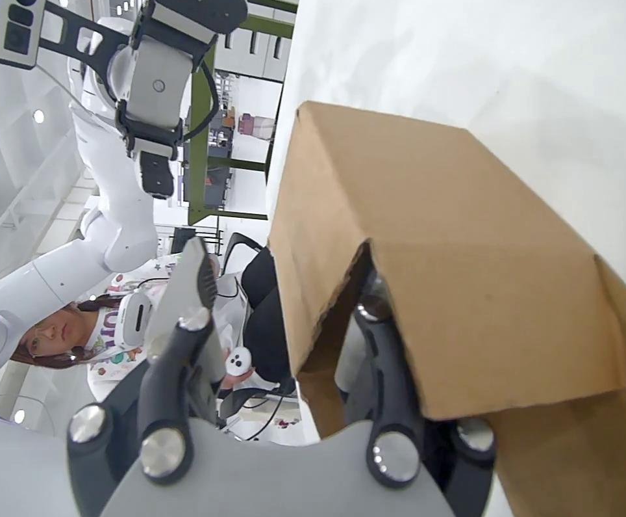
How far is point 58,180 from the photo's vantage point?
511.0 centimetres

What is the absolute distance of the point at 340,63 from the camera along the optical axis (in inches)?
10.89

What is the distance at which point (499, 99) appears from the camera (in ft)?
0.405

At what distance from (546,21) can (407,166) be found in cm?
7.4

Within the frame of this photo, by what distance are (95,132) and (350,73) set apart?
1.028 feet

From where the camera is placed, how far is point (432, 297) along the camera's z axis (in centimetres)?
7.1

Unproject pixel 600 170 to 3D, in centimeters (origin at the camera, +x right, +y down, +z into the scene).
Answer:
(8.7, -2.6, 9.1)

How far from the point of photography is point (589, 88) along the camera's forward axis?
92mm

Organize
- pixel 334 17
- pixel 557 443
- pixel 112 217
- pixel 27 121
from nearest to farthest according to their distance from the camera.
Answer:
pixel 557 443, pixel 334 17, pixel 112 217, pixel 27 121

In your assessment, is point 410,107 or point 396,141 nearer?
point 396,141

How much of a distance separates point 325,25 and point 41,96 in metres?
6.535

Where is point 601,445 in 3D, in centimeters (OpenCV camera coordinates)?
(8.4, 5.5, 9.0)

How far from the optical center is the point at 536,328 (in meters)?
0.079

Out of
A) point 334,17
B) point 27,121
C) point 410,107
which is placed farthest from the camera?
point 27,121

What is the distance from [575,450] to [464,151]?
0.109m

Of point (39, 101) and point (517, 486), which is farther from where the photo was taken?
point (39, 101)

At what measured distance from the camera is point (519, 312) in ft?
0.260

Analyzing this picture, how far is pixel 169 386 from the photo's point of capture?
6.7cm

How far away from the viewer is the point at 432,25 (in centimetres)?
16.0

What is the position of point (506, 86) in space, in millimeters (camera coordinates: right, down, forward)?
(78, -69, 120)

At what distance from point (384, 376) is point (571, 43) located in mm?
122

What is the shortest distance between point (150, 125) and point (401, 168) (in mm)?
198

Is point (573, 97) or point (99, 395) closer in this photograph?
point (573, 97)
